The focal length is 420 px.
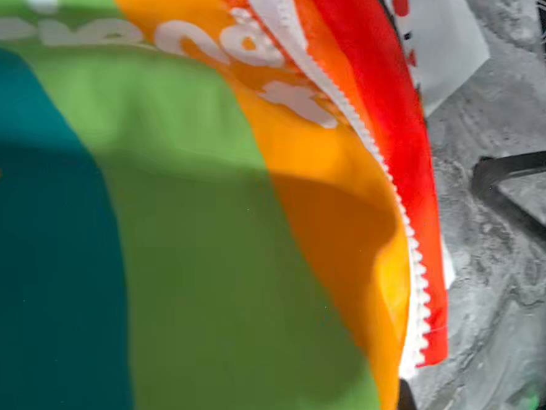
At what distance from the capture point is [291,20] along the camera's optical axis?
0.18 metres

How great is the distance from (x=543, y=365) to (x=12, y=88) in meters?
0.51

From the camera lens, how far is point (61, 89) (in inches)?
4.51

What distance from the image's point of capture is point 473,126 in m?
0.36

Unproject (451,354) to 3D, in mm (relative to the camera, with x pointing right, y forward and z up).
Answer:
(139, 311, -110)

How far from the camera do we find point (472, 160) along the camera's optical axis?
1.164 ft

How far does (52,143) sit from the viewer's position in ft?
0.38

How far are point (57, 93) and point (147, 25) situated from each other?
0.142 feet

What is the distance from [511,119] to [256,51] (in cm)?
38.3

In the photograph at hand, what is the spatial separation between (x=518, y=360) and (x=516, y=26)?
1.209 feet

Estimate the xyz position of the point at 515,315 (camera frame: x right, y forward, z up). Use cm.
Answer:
(24.6, 38.8, -10.8)

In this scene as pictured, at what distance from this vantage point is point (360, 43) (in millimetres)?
186

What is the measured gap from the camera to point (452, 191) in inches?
13.00

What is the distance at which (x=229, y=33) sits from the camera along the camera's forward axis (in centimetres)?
15.7

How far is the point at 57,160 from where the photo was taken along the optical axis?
0.371ft

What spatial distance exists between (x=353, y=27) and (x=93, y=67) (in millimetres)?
114

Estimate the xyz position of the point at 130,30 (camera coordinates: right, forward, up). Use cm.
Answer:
(-4.2, 14.2, 5.1)

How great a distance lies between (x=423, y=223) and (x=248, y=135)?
12.3 centimetres
